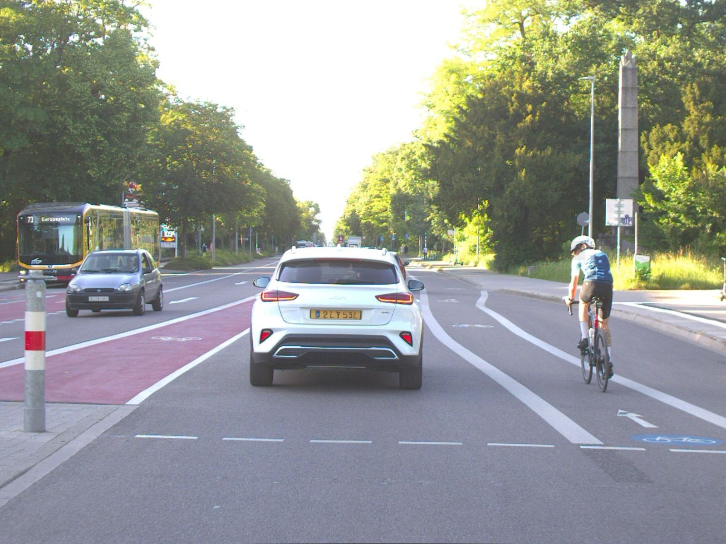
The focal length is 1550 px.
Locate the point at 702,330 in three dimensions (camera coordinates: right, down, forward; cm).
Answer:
(605, 103, 2769)

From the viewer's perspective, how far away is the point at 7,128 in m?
73.9

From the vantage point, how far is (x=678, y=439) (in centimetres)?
1266

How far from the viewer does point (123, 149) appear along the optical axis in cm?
7755

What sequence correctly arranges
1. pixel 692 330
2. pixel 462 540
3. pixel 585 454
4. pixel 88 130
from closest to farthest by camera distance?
pixel 462 540
pixel 585 454
pixel 692 330
pixel 88 130

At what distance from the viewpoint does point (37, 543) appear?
310 inches

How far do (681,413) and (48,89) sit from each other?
65656 millimetres

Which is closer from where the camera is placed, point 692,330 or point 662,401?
point 662,401

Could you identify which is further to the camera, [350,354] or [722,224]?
[722,224]

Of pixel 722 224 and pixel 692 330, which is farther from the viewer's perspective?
pixel 722 224

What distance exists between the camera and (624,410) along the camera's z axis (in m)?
14.9

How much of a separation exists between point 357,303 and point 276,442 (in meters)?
3.34

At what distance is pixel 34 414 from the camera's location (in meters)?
13.5

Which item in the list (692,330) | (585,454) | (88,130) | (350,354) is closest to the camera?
(585,454)

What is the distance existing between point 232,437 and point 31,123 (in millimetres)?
65188

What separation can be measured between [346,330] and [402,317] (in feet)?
1.87

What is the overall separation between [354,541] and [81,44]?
71.7 m

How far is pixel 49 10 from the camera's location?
78.5 meters

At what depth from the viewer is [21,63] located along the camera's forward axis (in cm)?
7385

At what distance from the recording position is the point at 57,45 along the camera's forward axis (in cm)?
7601

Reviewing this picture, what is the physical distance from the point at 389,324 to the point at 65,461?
4.88m

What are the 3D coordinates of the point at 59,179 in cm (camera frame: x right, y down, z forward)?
(-1529, -464, 7842)

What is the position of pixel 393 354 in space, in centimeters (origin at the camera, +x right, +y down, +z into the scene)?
(29, 80, 1508)
